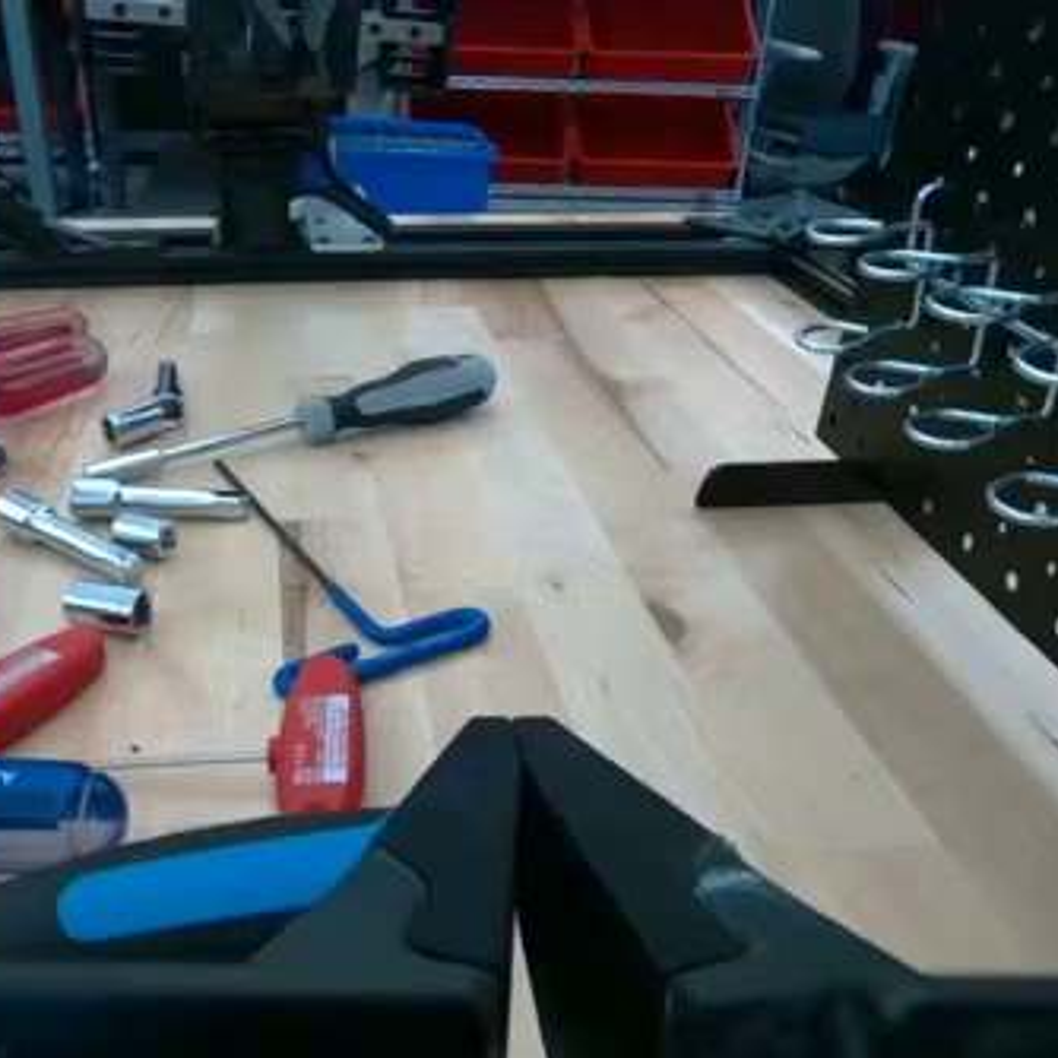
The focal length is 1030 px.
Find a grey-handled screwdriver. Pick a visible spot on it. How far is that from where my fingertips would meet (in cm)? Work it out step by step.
Where the fingertips would meet: at (515, 751), depth ≈ 10.9 cm
Grey-handled screwdriver: at (435, 384), depth ≈ 49.1 cm
Ahead = object depth − fingertip depth = 49.1 − 10.9 = 38.2 cm
Right of the fingertips ≈ -0.1 cm
Down from the fingertips ≈ -11.0 cm
Total distance = √(ahead² + right² + down²) = √(38.2² + (-0.1)² + (-11.0)²) = 39.8 cm
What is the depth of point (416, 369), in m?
0.50
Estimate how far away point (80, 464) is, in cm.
45.8
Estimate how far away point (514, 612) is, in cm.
36.8
